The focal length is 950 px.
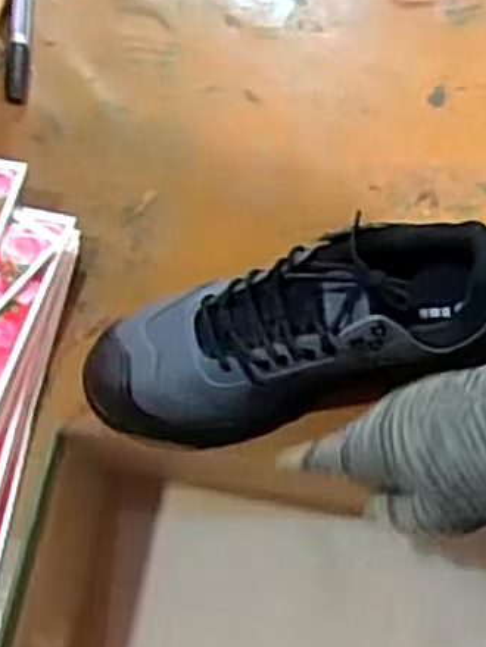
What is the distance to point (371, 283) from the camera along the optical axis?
612mm

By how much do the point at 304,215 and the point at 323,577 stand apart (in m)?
0.30

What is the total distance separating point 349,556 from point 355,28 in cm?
47.6

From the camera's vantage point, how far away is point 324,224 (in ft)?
2.52

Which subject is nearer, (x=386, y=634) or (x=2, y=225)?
(x=386, y=634)

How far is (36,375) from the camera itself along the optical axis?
28.06 inches

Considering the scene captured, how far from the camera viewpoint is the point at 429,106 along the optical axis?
80.0 centimetres

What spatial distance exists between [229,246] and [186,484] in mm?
219

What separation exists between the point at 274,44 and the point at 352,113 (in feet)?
0.33

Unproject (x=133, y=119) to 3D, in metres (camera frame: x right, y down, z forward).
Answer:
(-0.089, -0.170, 0.840)

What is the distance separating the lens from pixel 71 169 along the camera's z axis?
2.690 feet

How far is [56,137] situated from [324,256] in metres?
0.32

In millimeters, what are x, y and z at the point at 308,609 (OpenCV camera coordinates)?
(42, 184, 596)

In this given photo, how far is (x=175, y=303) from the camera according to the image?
0.67 metres

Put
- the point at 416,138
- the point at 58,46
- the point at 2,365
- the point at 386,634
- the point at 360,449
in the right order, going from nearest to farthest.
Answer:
the point at 360,449, the point at 386,634, the point at 2,365, the point at 416,138, the point at 58,46

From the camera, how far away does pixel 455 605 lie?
58.1cm

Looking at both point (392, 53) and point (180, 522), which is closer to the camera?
point (180, 522)

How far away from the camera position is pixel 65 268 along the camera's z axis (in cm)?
74.3

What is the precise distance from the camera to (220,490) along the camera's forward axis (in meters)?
0.63

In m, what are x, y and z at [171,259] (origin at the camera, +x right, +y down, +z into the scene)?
(-0.054, -0.049, 0.768)

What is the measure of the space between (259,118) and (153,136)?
9.0 cm

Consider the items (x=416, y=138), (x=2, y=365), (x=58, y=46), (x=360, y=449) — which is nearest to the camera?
(x=360, y=449)

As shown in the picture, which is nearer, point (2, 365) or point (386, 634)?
point (386, 634)
